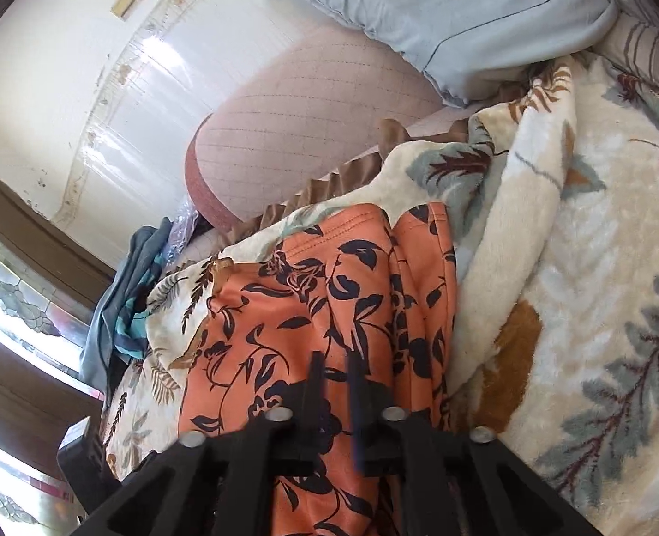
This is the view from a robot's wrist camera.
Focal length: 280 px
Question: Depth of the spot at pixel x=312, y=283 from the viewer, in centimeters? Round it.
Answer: ~21 cm.

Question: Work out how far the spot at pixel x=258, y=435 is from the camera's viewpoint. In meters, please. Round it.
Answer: ~0.07 m.

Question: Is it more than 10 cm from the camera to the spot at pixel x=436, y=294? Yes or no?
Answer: Yes.

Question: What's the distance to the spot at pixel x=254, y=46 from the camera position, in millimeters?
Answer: ~541 mm.

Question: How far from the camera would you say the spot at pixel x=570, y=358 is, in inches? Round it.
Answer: ~4 in.

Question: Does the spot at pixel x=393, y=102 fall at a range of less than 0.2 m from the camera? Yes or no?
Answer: No.

